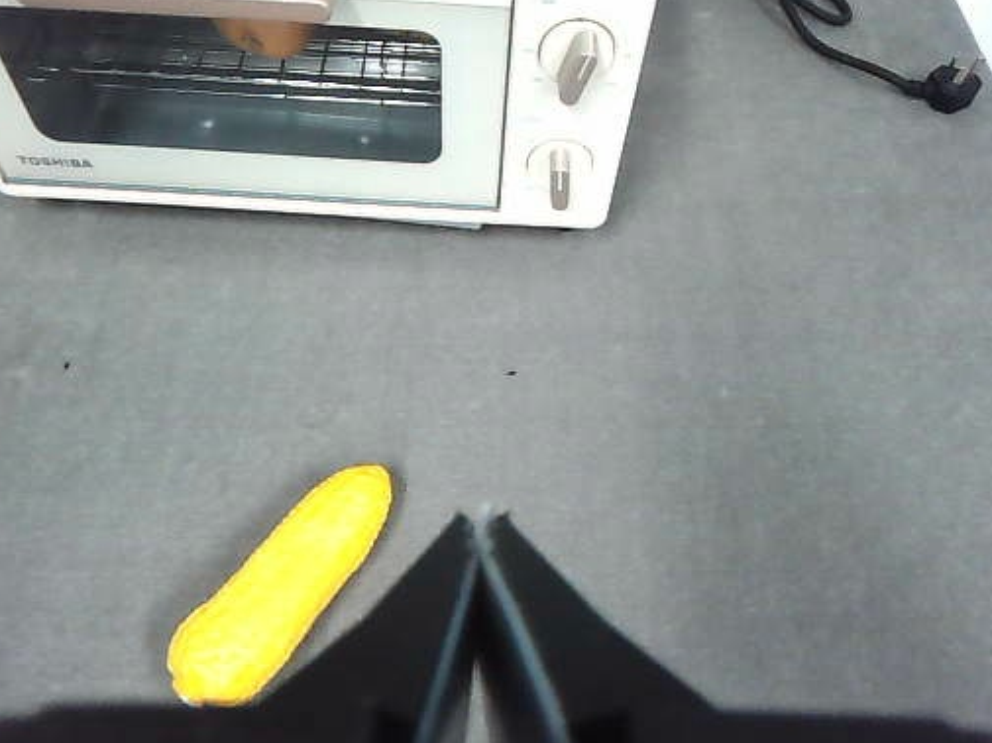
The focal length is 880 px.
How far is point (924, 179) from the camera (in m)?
0.61
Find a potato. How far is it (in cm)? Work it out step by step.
Location: (256, 34)
Edges: (228, 39), (305, 39)
Size in pixels = 305 − 228 = 77 px
Physical size ≈ 3.7 cm
Distance = focal length × physical size / size in pixels = 880 × 3.7 / 77 = 42.3 cm
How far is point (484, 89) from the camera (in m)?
0.45
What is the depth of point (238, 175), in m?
0.51
